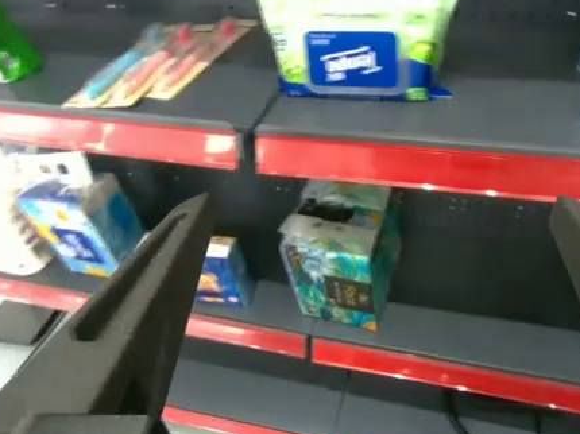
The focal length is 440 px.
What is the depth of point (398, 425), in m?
0.93
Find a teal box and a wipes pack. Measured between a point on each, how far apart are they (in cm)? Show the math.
Teal box: pixel (84, 219), depth ≈ 68.5 cm
Wipes pack: pixel (359, 41), depth ≈ 42.6 cm
Difference in the image plane ≈ 45.6 cm
Depth difference = 68.5 − 42.6 = 25.9 cm
Distance = √(difference in the image plane² + depth difference²) = √(45.6² + 25.9²) = 52.4 cm
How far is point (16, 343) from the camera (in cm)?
117.4
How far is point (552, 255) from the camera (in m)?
0.79
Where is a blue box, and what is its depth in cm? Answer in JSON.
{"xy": [224, 287], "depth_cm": 70.7}
